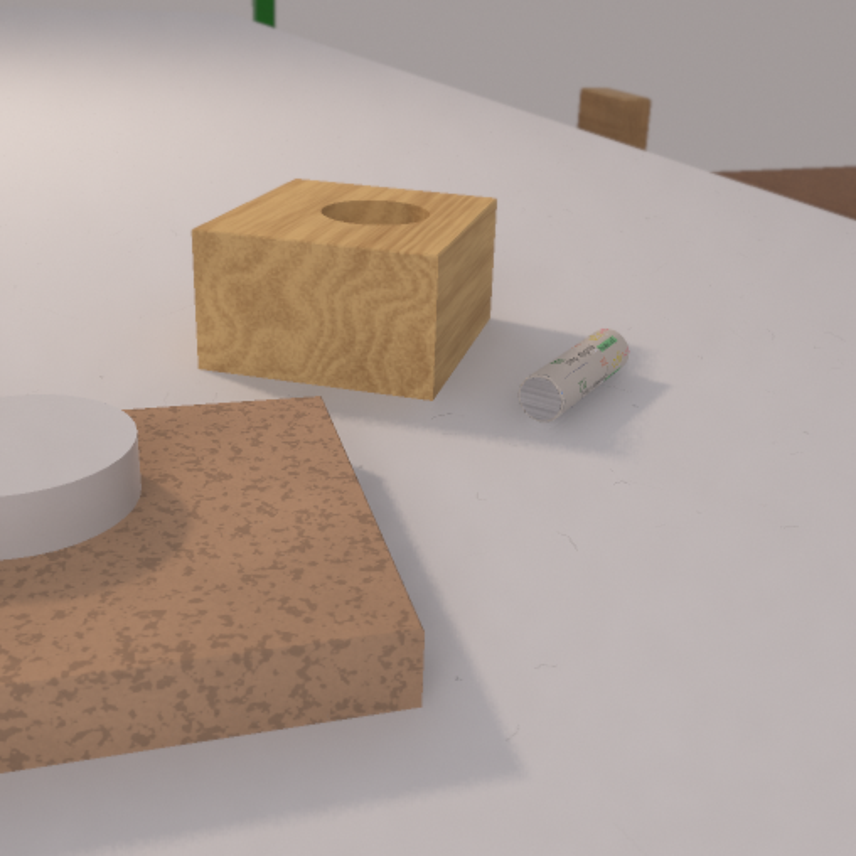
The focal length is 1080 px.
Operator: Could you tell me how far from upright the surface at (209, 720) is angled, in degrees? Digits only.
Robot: 0
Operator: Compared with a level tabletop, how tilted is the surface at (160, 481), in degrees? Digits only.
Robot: 0
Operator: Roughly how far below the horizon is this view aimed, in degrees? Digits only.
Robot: 24
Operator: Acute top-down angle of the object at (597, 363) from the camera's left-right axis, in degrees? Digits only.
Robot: 58
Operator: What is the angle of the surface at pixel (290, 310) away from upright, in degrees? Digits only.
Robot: 0
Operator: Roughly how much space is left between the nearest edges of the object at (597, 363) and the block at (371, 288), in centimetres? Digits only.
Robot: 2.6
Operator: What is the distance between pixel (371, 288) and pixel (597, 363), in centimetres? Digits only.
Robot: 7.1
